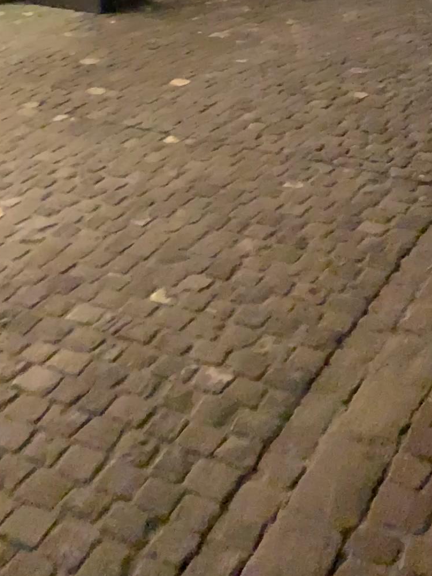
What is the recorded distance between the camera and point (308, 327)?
8.35 ft

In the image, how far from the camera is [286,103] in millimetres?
4210

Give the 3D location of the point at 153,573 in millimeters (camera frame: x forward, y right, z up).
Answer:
(1775, -120, -534)

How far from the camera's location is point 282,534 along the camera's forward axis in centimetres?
187

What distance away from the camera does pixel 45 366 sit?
2.34 meters

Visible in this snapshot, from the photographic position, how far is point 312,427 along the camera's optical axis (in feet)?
7.14

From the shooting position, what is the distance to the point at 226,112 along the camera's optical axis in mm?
4097

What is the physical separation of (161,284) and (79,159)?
1.05m

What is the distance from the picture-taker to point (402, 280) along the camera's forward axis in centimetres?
278

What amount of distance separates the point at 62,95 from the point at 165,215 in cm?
145

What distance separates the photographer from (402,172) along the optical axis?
352 cm

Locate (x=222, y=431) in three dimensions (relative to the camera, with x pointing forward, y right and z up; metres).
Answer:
(2.15, 0.01, -0.33)

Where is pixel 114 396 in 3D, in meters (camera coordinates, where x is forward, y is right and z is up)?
(2.24, -0.25, -0.26)

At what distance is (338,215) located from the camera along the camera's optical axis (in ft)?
10.4
